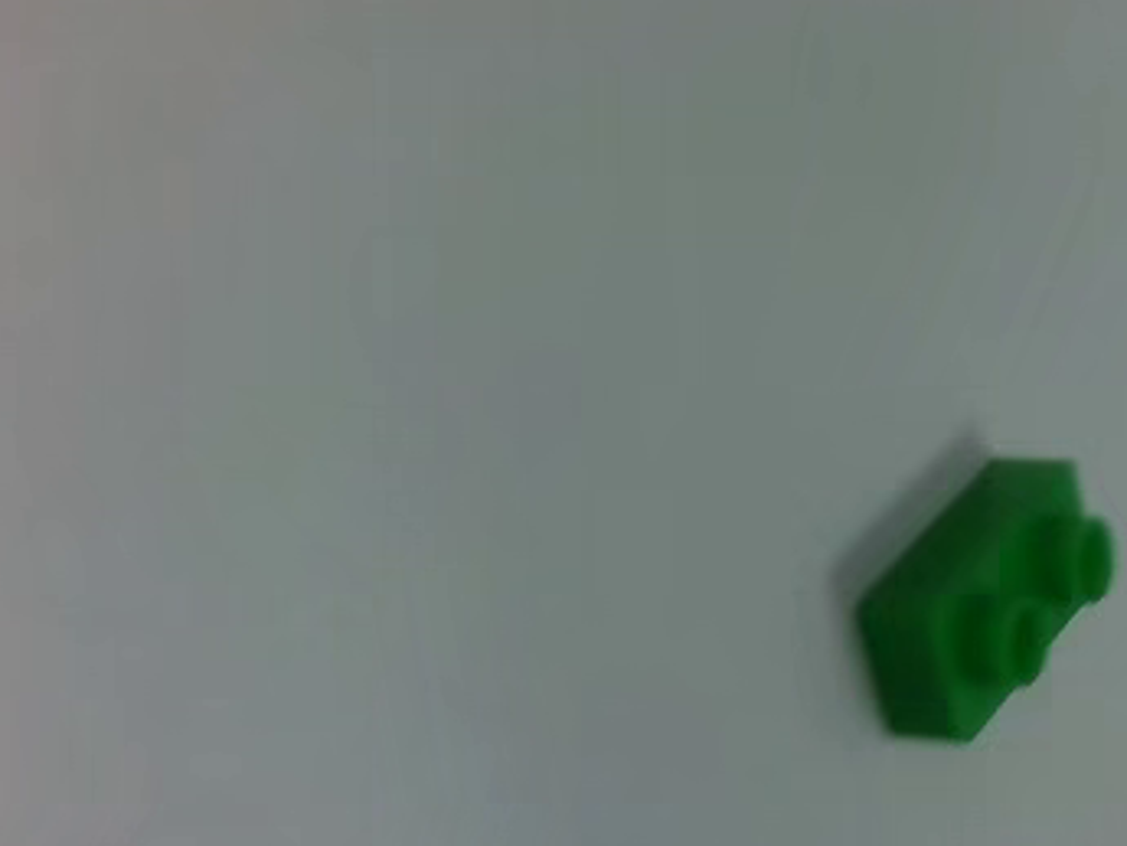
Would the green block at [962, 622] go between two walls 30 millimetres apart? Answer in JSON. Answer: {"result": true}
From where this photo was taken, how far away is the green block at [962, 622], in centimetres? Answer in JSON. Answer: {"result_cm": 19.5}
